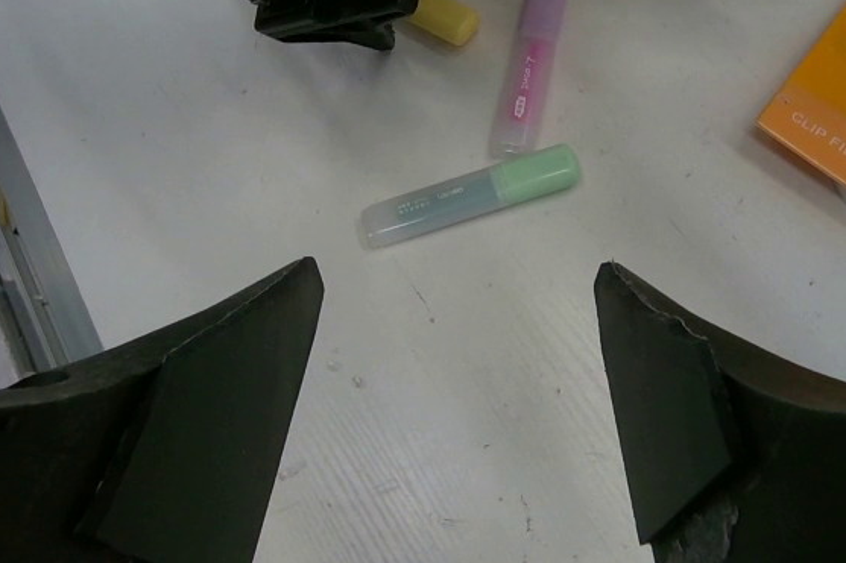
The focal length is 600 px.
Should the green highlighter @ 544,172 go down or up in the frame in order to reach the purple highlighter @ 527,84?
up

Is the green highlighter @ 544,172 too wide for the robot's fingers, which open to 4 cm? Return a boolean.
false

